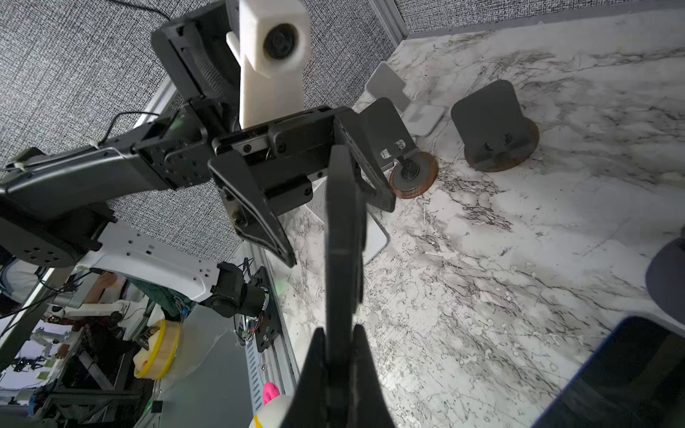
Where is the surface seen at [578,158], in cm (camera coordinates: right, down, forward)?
(29.7, -5.2, 28.9)

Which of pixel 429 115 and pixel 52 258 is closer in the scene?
pixel 52 258

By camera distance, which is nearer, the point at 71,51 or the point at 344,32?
the point at 71,51

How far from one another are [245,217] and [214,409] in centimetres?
57.9

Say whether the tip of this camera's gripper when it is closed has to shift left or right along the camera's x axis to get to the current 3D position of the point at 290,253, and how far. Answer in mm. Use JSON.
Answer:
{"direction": "left", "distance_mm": 22}

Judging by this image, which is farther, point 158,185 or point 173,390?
point 173,390

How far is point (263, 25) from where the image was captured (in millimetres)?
124

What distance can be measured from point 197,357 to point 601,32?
3.427 feet

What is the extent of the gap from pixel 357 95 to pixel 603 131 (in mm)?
626

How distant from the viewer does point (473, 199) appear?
0.35 metres

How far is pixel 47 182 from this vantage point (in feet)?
0.82

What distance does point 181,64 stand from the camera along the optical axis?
0.19 m

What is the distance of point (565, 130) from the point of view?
12.29 inches

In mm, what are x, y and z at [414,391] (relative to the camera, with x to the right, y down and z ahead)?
(101, 214, 294)

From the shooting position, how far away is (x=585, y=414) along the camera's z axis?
199mm

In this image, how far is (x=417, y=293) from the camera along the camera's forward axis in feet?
1.13

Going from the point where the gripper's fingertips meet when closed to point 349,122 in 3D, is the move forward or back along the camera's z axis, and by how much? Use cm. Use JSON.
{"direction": "forward", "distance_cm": 8.8}

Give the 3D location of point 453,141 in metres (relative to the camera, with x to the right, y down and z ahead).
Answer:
(0.214, -0.106, 0.422)

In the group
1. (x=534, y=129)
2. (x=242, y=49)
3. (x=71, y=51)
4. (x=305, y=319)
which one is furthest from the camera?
(x=71, y=51)

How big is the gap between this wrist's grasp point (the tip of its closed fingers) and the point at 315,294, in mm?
405

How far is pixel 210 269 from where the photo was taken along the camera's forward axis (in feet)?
1.55

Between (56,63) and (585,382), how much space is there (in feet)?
3.11

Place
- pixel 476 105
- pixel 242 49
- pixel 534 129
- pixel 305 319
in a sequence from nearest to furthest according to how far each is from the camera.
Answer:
pixel 242 49 < pixel 476 105 < pixel 534 129 < pixel 305 319

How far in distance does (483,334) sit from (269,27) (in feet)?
1.12

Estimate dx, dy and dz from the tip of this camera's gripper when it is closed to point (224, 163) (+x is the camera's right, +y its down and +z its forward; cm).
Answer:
(-6.8, -7.5, 5.9)

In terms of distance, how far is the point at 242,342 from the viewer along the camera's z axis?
564 mm

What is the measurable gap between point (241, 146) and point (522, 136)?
338 millimetres
